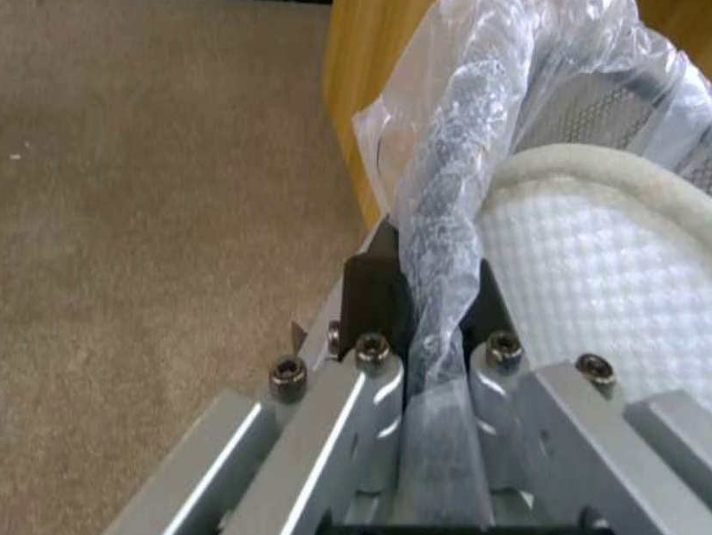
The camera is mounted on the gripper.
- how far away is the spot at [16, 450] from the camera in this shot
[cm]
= 38.9
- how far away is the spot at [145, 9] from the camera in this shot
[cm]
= 74.4
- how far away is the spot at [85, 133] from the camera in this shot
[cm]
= 57.8
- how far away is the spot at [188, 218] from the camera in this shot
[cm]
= 55.2
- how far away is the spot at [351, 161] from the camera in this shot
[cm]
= 65.6
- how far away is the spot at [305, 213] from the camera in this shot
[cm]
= 60.5
